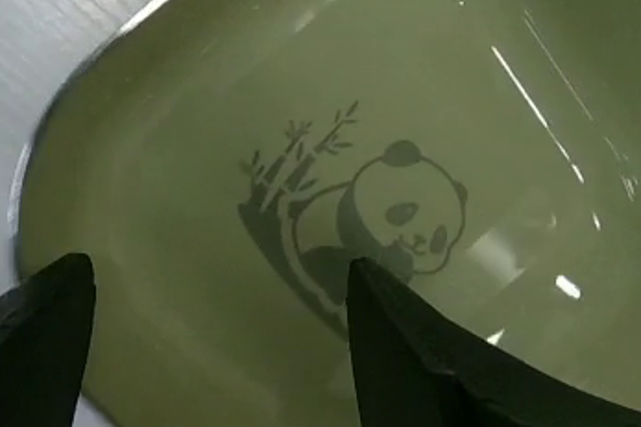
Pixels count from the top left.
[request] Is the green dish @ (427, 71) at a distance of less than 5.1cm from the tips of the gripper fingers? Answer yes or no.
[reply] no
